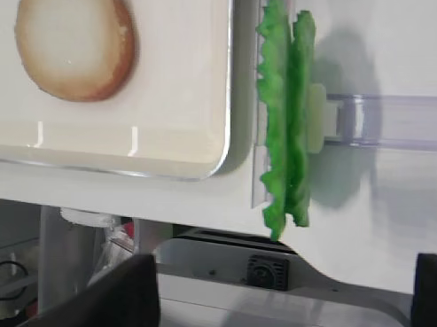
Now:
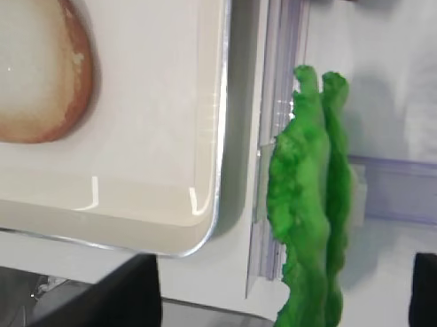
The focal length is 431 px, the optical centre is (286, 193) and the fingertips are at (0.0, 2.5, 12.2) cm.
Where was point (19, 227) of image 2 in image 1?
[79, 165]
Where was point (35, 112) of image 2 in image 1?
[90, 74]
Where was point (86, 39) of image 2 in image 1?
[128, 16]
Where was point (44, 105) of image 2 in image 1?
[97, 67]
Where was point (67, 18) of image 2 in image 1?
out of view
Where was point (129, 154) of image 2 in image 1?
[162, 106]
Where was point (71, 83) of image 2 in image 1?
[117, 49]
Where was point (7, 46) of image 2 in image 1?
[70, 24]
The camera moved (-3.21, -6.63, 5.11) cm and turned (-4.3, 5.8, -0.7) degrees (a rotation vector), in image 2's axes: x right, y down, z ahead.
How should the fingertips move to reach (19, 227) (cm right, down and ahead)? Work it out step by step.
In image 1: (79, 165)
Lens distortion: small
With the camera's turn undone = (79, 165) rotated by (4.3, -5.8, 0.7) degrees = (21, 127)
Shift in y = 127 - 227 = -100 px
Pixels from centre = 127 - 193 = -66 px
Depth = (focal length · move down - pixels from centre · move ahead) / shift = (431 · (-6.63) - (-66) · 5.11) / (-100) = (-2857.53 - (-337.26)) / (-100) = -2520.27 / (-100) = 25.2 cm
Right of the camera ≈ -15.4 cm
Down from the camera ≈ 2.0 cm
From the fingertips = (right, down, depth) - fingertips = (-15.4, 2.0, 25.2) - (0.0, 2.5, 12.2) = (-15.4, -0.5, 13.0) cm
Would the fingertips close on that exact spot? no
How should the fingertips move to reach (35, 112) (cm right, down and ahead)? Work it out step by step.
In image 1: (90, 74)
Lens distortion: small
With the camera's turn undone = (90, 74) rotated by (4.3, -5.8, 0.7) degrees = (31, 28)
Shift in y = 28 - 112 = -84 px
Pixels from centre = 28 - 193 = -165 px
Depth = (focal length · move down - pixels from centre · move ahead) / shift = (431 · (-6.63) - (-165) · 5.11) / (-84) = (-2857.53 - (-843.15)) / (-84) = -2014.38 / (-84) = 24.0 cm
Right of the camera ≈ -13.8 cm
Down from the camera ≈ -4.4 cm
From the fingertips = (right, down, depth) - fingertips = (-13.8, -4.4, 24.0) - (0.0, 2.5, 12.2) = (-13.8, -6.9, 11.8) cm
Would the fingertips close on that exact spot? no
